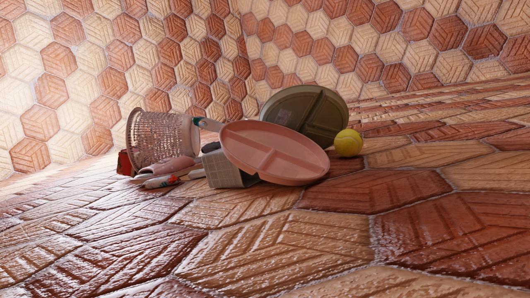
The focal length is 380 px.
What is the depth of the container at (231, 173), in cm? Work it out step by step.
Opposite edges: (205, 174), (258, 174)
Actual size ≈ 11.5 cm
Size in pixels = 258 - 205 = 53 px
Distance from the camera = focal length · actual size / size in pixels = 380 · 11.5 / 53 = 82.5 cm
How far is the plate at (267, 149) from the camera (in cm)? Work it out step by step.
Opposite edges: (219, 135), (328, 171)
Actual size ≈ 23.1 cm
Size in pixels = √((328 - 219)² + (171 - 135)²) = 115 px
Distance from the camera = focal length · actual size / size in pixels = 380 · 23.1 / 115 = 76.3 cm
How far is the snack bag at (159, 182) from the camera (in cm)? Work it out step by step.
Opposite edges: (142, 185), (179, 178)
Actual size ≈ 9.8 cm
Size in pixels = √((179 - 142)² + (185 - 178)²) = 38 px
Distance from the camera = focal length · actual size / size in pixels = 380 · 9.8 / 38 = 98.0 cm
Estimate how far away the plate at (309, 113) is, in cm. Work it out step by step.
Opposite edges: (272, 95), (345, 128)
Actual size ≈ 20.3 cm
Size in pixels = √((345 - 272)² + (128 - 95)²) = 80 px
Distance from the camera = focal length · actual size / size in pixels = 380 · 20.3 / 80 = 96.4 cm
